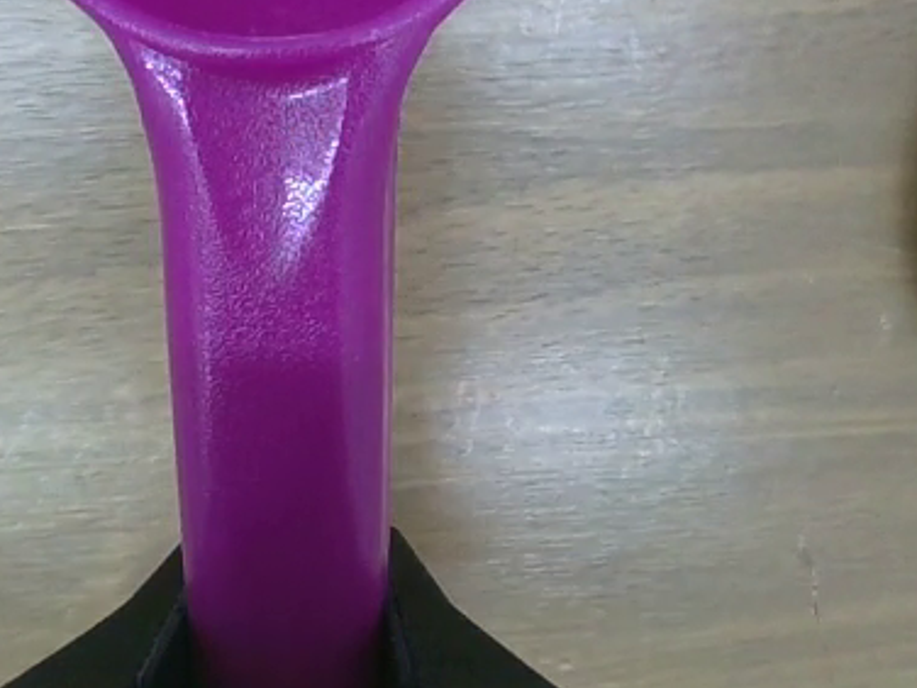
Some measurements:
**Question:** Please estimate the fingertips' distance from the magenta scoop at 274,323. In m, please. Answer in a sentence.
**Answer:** From the fingertips, the distance to the magenta scoop at 274,323 comes to 0.065 metres.

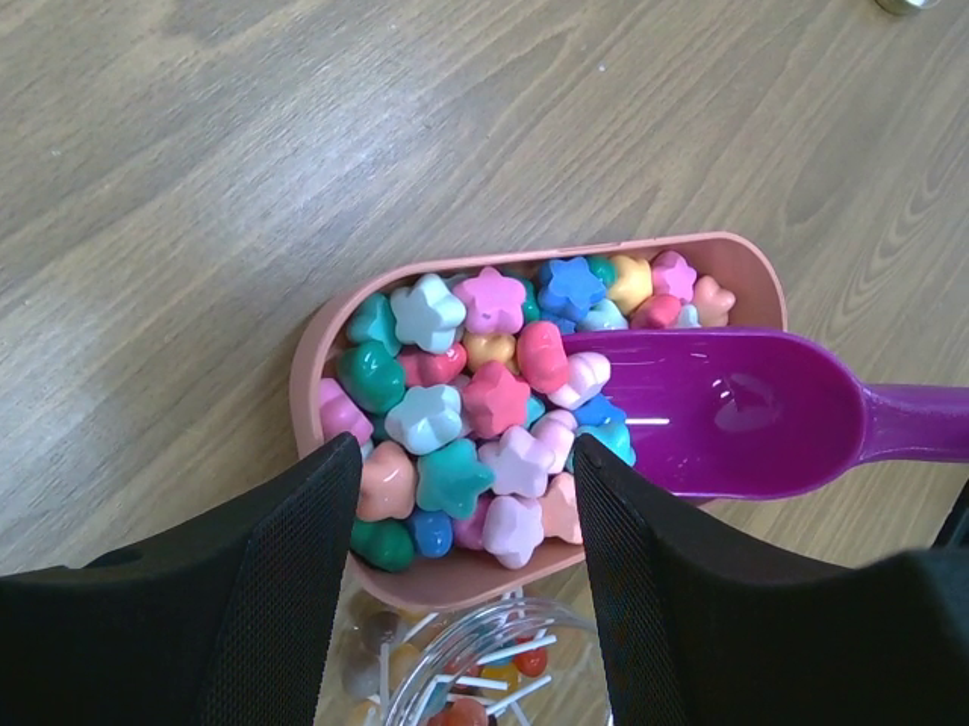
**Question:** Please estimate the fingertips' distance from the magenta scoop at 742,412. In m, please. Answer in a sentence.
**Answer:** From the fingertips, the distance to the magenta scoop at 742,412 comes to 0.109 metres.

